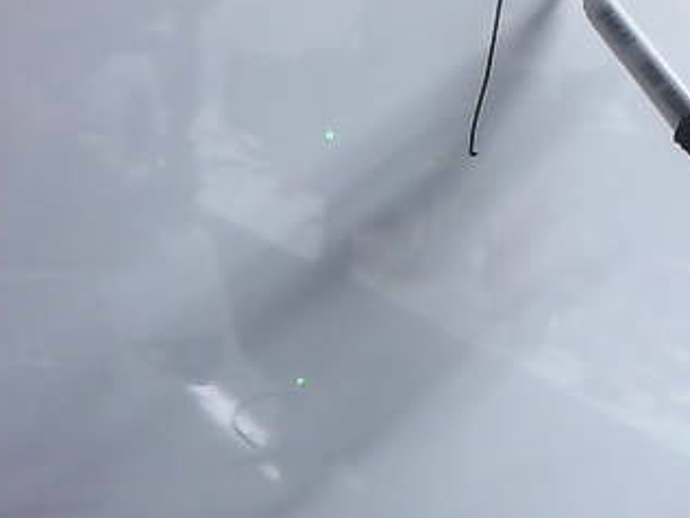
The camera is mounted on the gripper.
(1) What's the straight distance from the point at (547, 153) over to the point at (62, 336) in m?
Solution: Looks like 0.233 m.
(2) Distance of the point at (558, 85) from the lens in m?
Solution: Close to 0.464 m.
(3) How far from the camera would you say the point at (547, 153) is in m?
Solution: 0.474 m or so.
